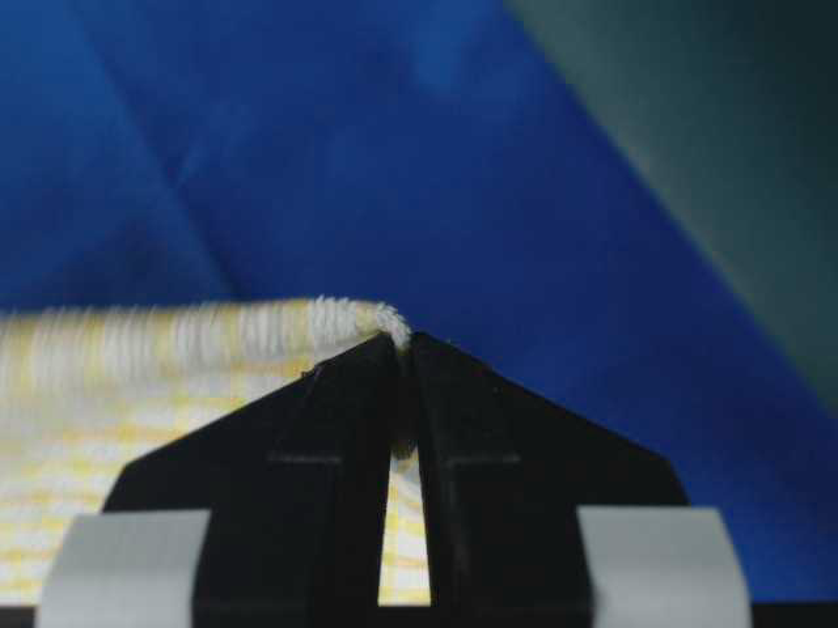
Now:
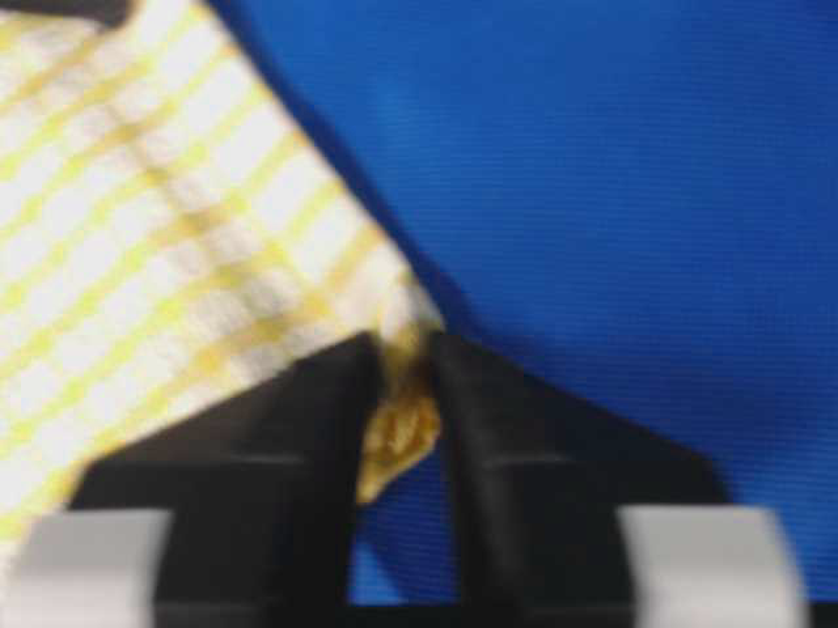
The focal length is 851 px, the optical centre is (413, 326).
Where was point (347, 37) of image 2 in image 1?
[313, 115]
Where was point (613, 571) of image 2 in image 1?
on the gripper
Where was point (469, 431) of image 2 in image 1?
on the gripper
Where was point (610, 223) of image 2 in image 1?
[447, 240]
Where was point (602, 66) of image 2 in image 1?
[456, 154]
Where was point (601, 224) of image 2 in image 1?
[442, 240]
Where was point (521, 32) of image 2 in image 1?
[414, 128]
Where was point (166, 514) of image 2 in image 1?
on the gripper
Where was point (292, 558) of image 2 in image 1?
on the gripper
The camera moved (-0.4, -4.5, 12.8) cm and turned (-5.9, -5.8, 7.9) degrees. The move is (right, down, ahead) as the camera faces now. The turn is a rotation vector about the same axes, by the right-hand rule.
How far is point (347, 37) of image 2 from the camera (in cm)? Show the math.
Match in image 1: (313, 115)
Lens distortion: small
Corrected for the turn = (313, 115) rotated by (5.9, 5.8, -7.9) degrees = (363, 32)
Parallax in x = 363 - 347 = 16 px
Pixels from centre = 363 - 413 = -50 px
Depth = (focal length × move right - pixels from centre × move ahead) / parallax = (851 × (-0.4) - (-50) × 12.8) / 16 = (-340.4 - (-640)) / 16 = 299.6 / 16 = 18.7 cm
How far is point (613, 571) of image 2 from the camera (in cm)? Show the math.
Match in image 1: it moves with the camera, so can't triangulate
Depth ≈ 7.7 cm
